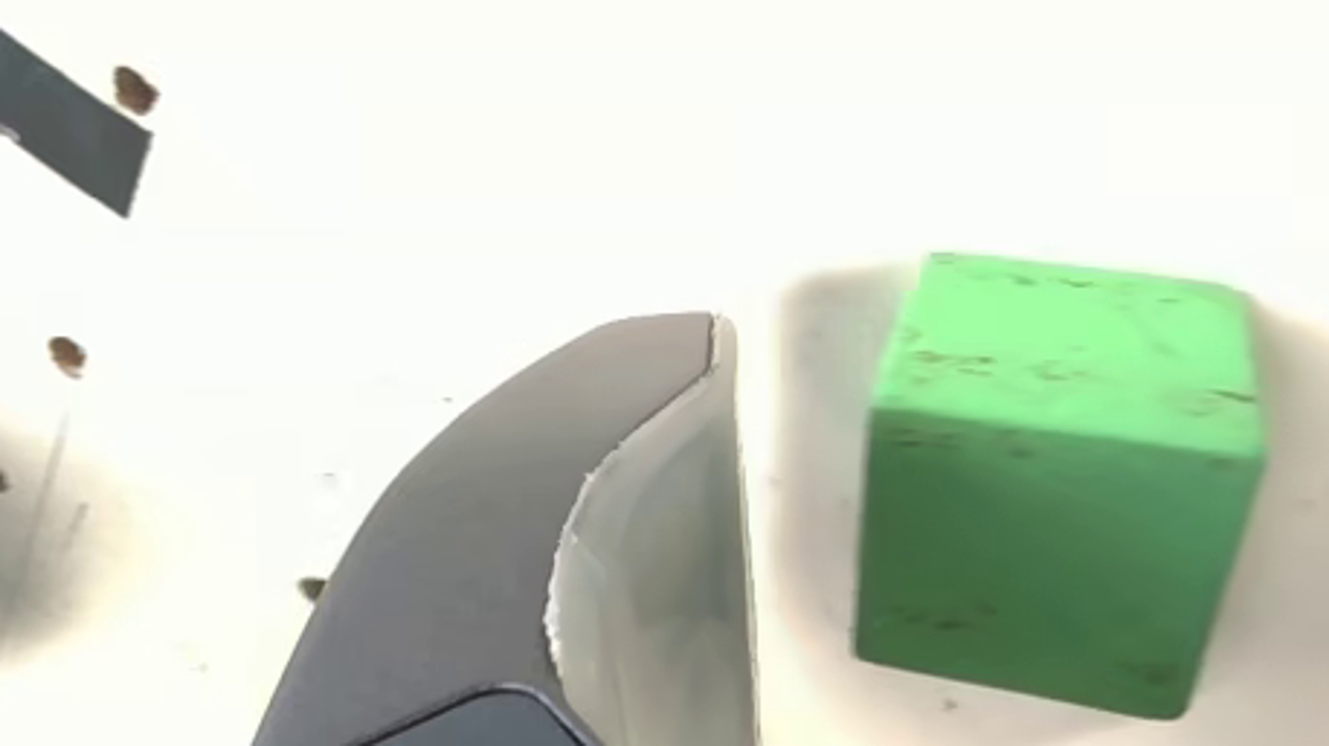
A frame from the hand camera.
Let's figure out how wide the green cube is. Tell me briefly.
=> For the green cube, the width is 0.041 m.
